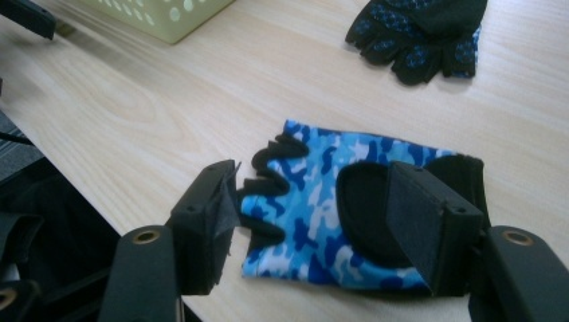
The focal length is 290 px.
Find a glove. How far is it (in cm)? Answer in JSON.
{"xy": [313, 204], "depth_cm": 14.2}
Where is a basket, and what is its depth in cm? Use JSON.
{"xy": [167, 18], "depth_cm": 22.4}
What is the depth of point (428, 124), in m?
0.174
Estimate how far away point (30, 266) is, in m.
0.271
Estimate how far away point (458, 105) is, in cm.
17.9
